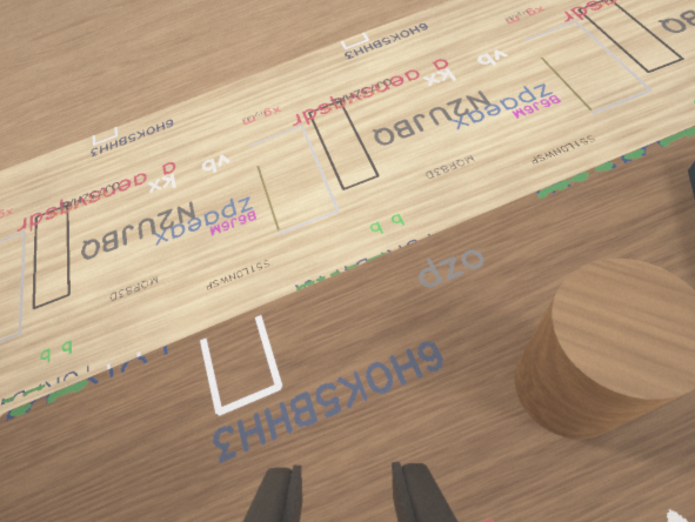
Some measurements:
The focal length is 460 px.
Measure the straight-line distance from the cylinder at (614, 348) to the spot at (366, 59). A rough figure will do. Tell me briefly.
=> Roughly 27 cm.
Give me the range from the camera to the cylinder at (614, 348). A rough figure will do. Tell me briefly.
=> Close to 14 cm.
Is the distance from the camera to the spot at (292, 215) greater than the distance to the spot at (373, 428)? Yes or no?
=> Yes
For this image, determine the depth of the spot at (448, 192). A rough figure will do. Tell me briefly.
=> It's 26 cm away.
